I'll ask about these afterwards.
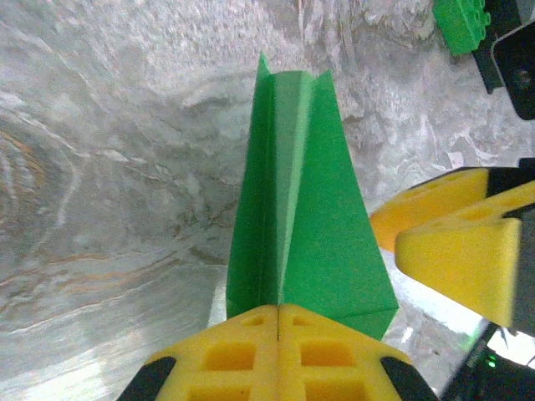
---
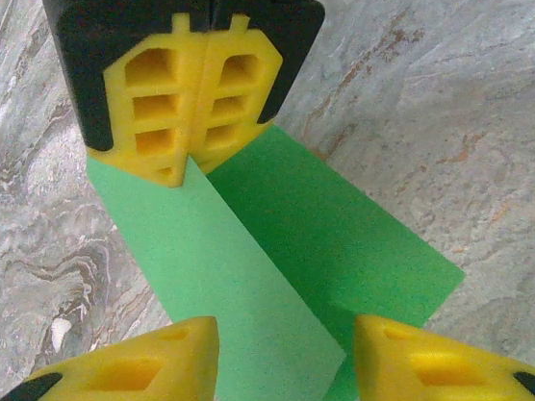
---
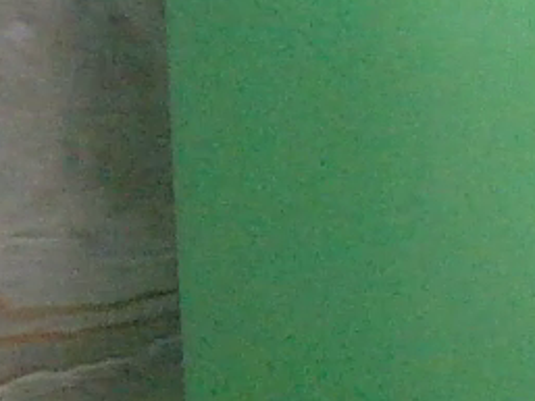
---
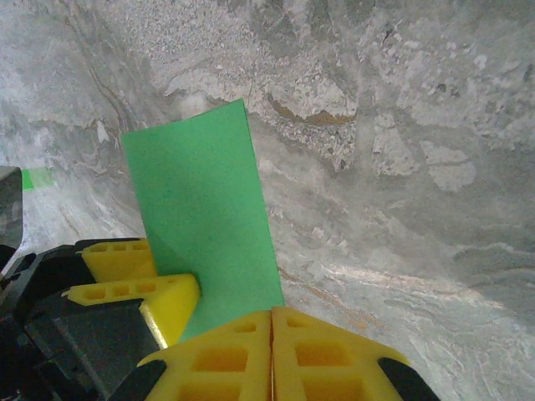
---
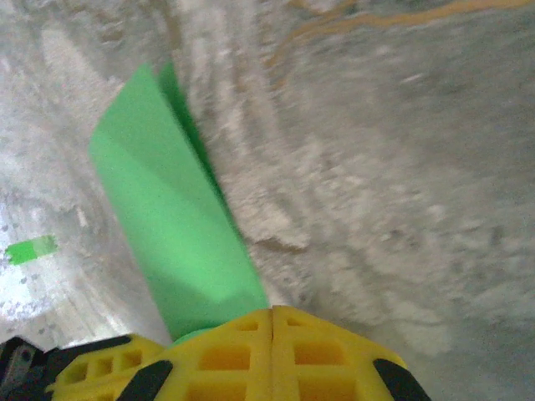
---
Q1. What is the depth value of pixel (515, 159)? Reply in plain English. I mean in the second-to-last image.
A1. The depth is 81 millimetres.

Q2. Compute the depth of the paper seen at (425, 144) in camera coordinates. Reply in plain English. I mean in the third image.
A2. Around 73 millimetres.

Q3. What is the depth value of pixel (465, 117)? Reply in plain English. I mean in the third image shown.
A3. It's about 74 millimetres away.

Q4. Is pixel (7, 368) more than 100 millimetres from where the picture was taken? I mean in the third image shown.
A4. nope

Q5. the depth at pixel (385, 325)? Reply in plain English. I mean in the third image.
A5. Around 75 millimetres.

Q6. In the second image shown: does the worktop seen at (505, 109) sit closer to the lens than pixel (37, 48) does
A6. yep

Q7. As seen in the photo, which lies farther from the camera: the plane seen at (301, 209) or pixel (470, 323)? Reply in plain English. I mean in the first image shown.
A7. Pixel (470, 323), I'd say.

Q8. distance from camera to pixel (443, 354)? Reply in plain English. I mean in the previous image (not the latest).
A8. The camera is 107 millimetres from pixel (443, 354).

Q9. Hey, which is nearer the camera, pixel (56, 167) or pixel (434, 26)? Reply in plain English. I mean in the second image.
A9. Closer: pixel (434, 26)

